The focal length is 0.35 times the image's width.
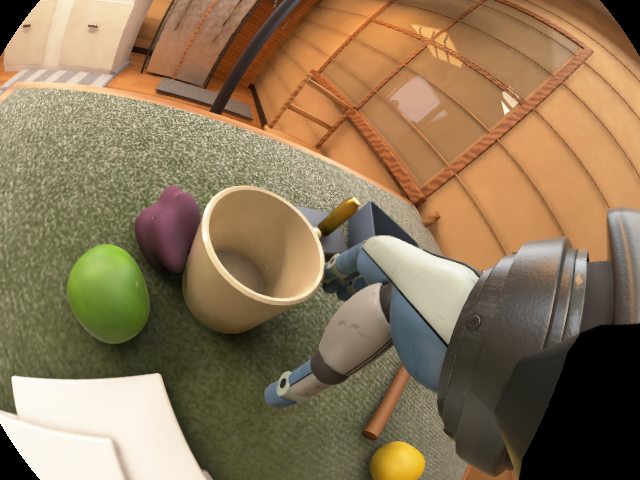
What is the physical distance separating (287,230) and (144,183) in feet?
0.56

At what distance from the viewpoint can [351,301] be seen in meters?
0.08

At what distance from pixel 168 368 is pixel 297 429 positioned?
0.12 metres

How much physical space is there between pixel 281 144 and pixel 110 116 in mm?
329

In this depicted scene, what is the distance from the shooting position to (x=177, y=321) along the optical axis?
145 mm

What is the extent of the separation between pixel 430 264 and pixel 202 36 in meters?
2.63

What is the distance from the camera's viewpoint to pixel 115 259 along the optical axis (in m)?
0.09

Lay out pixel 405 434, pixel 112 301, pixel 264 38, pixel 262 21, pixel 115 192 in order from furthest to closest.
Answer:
pixel 262 21 > pixel 264 38 > pixel 405 434 > pixel 115 192 > pixel 112 301

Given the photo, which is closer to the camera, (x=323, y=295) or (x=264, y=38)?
(x=323, y=295)

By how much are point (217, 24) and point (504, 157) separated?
8.353 ft

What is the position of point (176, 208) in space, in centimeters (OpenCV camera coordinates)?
(-10.6, -2.3, 14.0)

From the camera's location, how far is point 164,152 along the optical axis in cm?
21.8

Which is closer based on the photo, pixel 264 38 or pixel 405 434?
pixel 405 434

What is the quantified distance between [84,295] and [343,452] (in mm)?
257

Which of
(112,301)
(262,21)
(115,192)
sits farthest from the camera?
(262,21)

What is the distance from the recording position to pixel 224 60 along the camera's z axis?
201.2 cm

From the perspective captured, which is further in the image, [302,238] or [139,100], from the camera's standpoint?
[139,100]

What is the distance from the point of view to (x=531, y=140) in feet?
1.86

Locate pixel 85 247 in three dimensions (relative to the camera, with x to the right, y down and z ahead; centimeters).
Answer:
(-19.6, 0.6, 11.1)

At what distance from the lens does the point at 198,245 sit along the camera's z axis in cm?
11.3

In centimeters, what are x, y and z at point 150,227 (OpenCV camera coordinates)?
(-12.6, -0.9, 13.2)

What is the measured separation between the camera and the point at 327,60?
4.924 feet

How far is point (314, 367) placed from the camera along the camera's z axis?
0.267 ft
